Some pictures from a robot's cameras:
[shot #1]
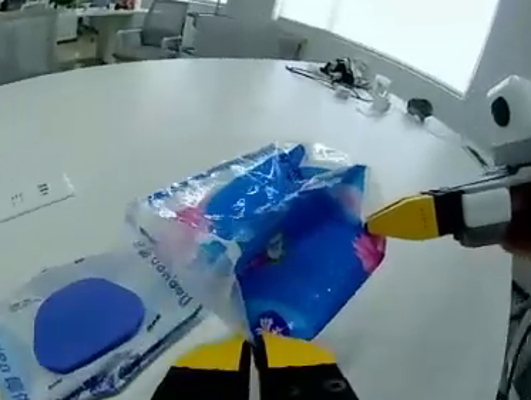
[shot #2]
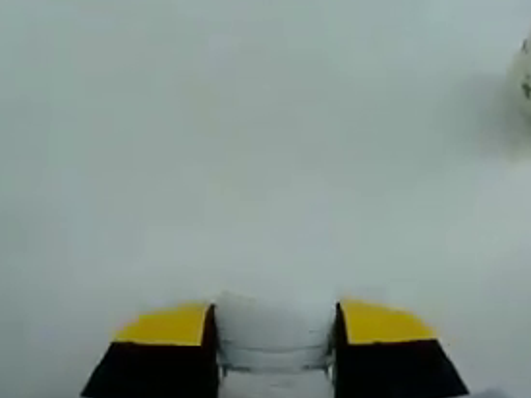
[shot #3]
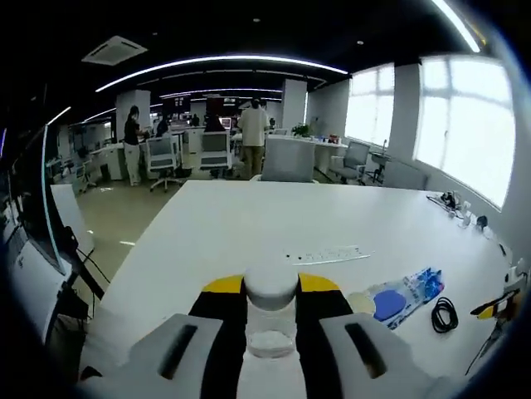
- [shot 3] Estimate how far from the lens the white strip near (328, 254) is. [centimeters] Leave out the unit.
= 47.6
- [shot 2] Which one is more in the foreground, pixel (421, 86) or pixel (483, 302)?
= pixel (483, 302)
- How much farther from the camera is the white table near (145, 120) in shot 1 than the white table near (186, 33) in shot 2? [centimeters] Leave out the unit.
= 28.6
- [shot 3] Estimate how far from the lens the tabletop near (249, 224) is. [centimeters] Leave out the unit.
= 59.2
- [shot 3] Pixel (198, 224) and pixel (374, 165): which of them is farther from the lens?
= pixel (374, 165)
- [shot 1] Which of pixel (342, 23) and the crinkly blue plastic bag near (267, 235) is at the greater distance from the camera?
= pixel (342, 23)
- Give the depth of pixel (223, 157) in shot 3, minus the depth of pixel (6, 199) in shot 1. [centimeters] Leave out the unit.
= 212.6
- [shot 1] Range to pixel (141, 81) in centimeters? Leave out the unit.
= 71.3
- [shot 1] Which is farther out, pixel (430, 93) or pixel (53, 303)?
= pixel (430, 93)
